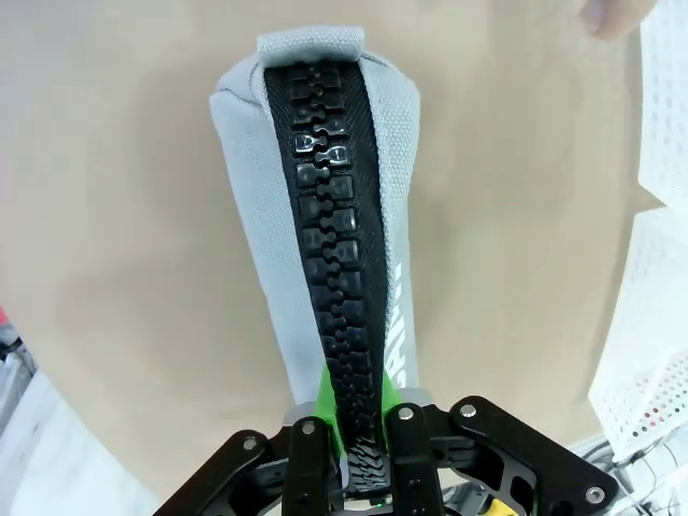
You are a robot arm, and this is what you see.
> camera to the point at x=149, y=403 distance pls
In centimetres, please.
Approx. 25.0 cm.
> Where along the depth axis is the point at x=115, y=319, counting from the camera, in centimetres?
Approx. 21.1 cm.
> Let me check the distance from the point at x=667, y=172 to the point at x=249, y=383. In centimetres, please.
Approx. 29.5 cm.
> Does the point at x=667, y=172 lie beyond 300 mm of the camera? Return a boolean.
False
